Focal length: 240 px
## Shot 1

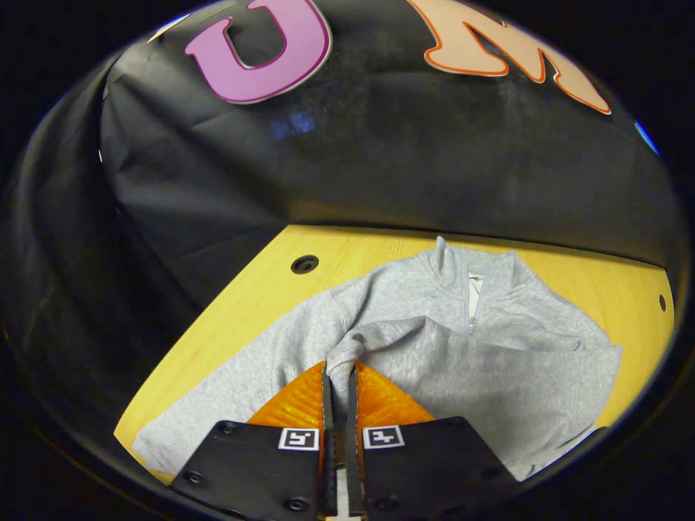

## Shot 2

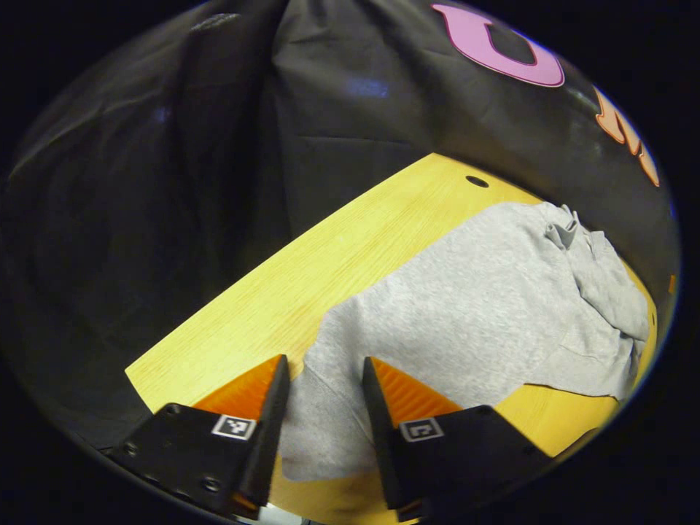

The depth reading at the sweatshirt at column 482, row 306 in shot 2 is 174 millimetres.
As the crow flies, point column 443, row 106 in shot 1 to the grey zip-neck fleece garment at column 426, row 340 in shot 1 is 343 millimetres.
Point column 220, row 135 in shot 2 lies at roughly 340 millimetres from the camera.
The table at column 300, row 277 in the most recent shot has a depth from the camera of 198 millimetres.
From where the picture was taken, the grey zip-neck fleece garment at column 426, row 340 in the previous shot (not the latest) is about 183 millimetres away.
